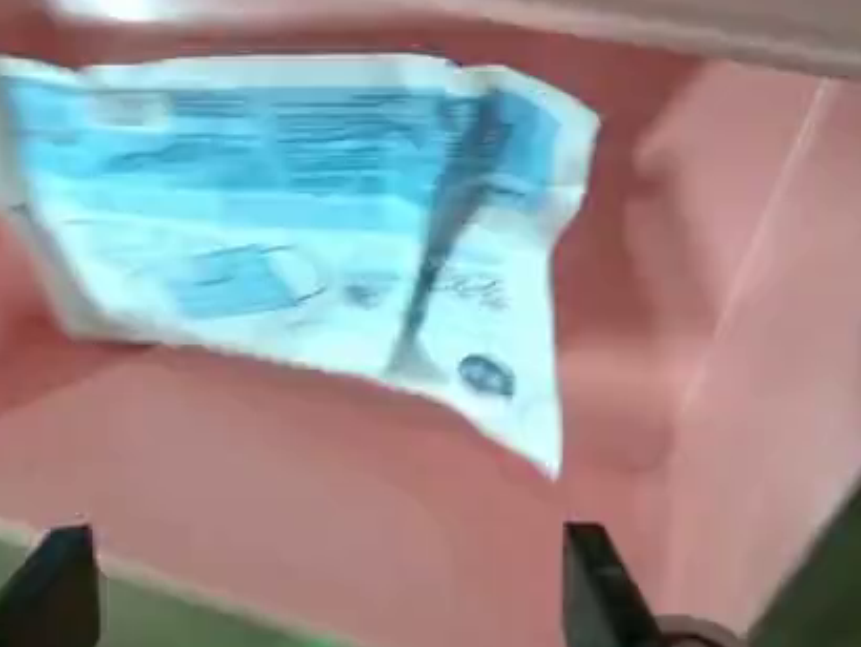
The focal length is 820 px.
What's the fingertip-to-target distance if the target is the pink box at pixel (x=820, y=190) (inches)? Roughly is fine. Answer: 6 in
